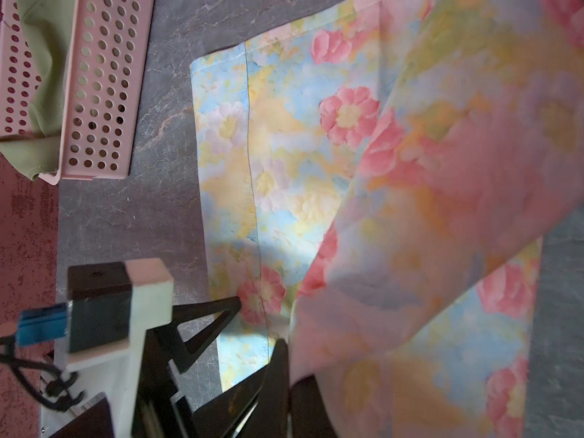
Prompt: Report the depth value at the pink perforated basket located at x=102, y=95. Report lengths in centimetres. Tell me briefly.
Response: It's 29 cm away.

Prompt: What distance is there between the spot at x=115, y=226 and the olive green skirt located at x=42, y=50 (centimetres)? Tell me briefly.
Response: ~29 cm

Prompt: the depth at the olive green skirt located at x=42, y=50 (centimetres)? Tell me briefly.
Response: Looks like 38 cm.

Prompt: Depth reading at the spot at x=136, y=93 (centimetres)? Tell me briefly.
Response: Roughly 33 cm.

